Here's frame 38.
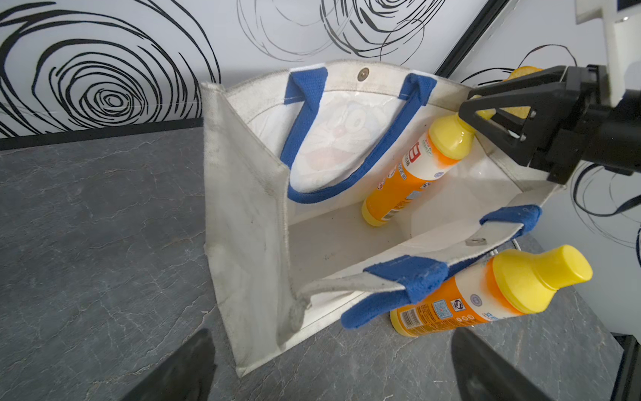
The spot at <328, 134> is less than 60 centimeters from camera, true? Yes.
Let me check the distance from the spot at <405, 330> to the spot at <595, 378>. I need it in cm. 42.2 centimeters.
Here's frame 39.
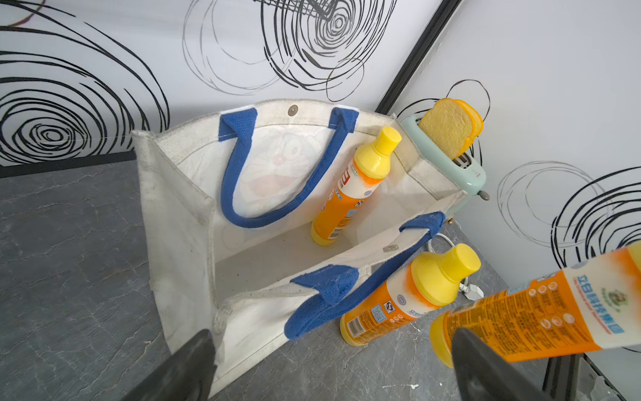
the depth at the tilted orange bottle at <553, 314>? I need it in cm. 18.5 centimeters.
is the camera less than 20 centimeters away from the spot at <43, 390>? No.
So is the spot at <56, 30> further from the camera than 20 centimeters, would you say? Yes.
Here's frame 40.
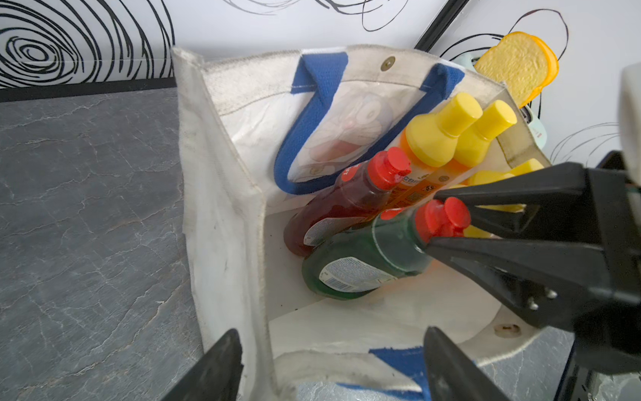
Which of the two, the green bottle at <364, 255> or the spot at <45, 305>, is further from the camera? The spot at <45, 305>.
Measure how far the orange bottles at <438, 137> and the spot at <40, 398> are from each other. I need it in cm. 39.9 centimeters.
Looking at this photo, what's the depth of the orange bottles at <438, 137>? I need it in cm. 22.8 centimeters.
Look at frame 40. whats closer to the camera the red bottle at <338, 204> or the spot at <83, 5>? The red bottle at <338, 204>.
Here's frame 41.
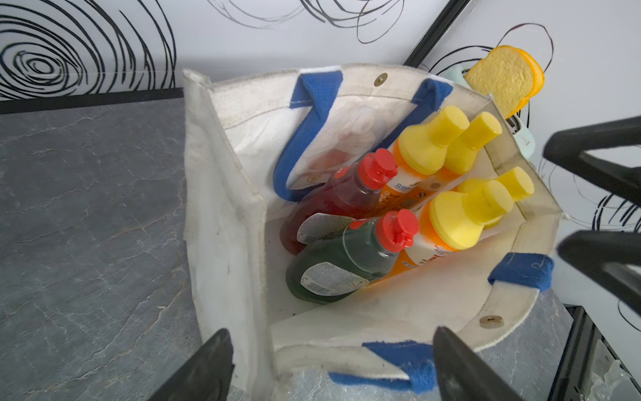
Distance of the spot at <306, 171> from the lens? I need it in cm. 30.0 centimeters.
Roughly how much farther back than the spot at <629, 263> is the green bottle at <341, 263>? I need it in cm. 14.4 centimeters.
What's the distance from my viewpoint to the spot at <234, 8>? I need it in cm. 37.8 centimeters.
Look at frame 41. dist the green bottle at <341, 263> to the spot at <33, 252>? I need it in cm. 30.3 centimeters.
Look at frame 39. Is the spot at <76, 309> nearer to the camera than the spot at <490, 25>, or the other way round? The spot at <76, 309>.
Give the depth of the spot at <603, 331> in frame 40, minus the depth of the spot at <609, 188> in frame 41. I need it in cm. -2.7 centimeters.
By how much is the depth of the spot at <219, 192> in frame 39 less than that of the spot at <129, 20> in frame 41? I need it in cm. 4.8 centimeters.
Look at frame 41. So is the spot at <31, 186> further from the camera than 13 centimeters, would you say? Yes.
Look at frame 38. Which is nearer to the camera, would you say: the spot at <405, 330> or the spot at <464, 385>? The spot at <464, 385>.
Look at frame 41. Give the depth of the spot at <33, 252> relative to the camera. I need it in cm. 26.4 centimeters.
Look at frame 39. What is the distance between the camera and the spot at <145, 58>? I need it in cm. 37.7 centimeters.
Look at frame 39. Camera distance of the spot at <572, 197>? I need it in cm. 53.7 centimeters.
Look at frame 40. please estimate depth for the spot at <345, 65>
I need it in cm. 16.8 centimeters.
